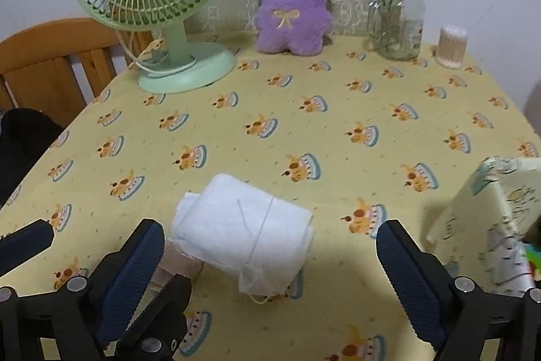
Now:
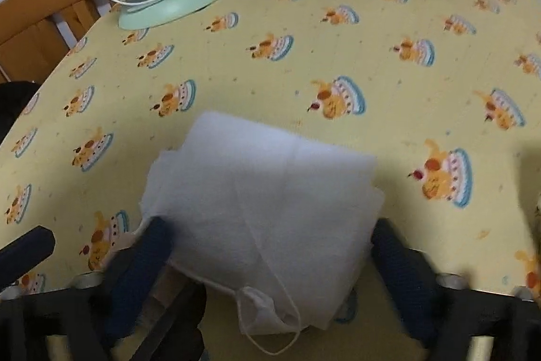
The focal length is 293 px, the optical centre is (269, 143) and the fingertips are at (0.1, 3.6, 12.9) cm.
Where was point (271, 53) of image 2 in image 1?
[261, 132]
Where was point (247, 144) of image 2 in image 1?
[244, 193]
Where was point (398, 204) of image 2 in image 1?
[332, 234]
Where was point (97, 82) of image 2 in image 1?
[125, 134]
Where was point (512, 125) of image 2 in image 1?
[426, 188]
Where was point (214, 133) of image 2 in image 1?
[222, 187]
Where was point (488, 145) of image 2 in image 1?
[402, 201]
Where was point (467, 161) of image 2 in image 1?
[384, 212]
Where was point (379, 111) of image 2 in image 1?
[329, 178]
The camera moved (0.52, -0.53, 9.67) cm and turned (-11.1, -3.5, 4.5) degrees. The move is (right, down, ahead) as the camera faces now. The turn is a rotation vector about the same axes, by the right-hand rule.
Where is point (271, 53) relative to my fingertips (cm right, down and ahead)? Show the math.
In image 1: (261, 132)
Lens distortion: too large to triangulate
Depth by eye ~ 22.5 cm
Right of the camera ~ 0.2 cm
Down from the camera ~ -7.1 cm
Offset = (right, down, depth) - fingertips = (0.2, -7.1, 22.5) - (0.1, 3.6, 12.9) = (0.1, -10.7, 9.6) cm
Between the fingers? no
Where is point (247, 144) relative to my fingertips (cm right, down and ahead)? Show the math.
In image 1: (244, 193)
Lens distortion: small
Corrected for the turn = (244, 193) rotated by (11.1, 3.5, -4.5) degrees = (264, 137)
Disparity in x = 264 - 247 = 17 px
Pixels from centre = 264 - 269 = -5 px
Depth = (focal length * move right - pixels from centre * move ahead) / disparity = (293 * 0.52 - (-5) * 9.67) / 17 = (152.36 - (-48.35)) / 17 = 200.71 / 17 = 11.8 cm
Right of the camera = (x - centre x) * depth / focal length = (247 - 269) * 11.8 / 293 = -0.9 cm
Down from the camera = (y - centre y) * depth / focal length = (144 - 143) * 11.8 / 293 = 0.0 cm
Offset = (right, down, depth) - fingertips = (-0.9, 0.0, 11.8) - (0.1, 3.6, 12.9) = (-1.0, -3.6, -1.1) cm
Between the fingers? no
